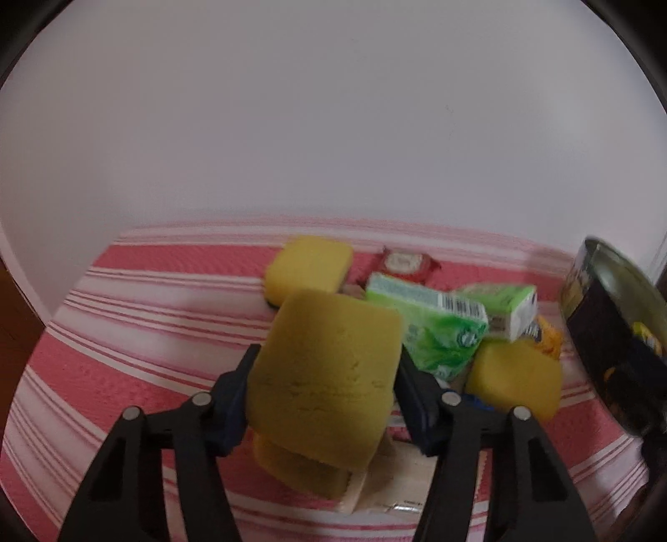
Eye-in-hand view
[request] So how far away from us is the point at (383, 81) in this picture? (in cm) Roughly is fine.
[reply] 22 cm
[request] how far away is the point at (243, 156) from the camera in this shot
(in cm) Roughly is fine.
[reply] 30 cm
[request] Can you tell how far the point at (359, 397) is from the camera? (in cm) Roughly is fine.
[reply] 8 cm
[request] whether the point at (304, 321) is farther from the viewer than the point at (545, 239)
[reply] No
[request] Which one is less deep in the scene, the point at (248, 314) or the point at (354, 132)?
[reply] The point at (248, 314)
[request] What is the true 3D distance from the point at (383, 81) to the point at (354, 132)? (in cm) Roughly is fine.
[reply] 7 cm
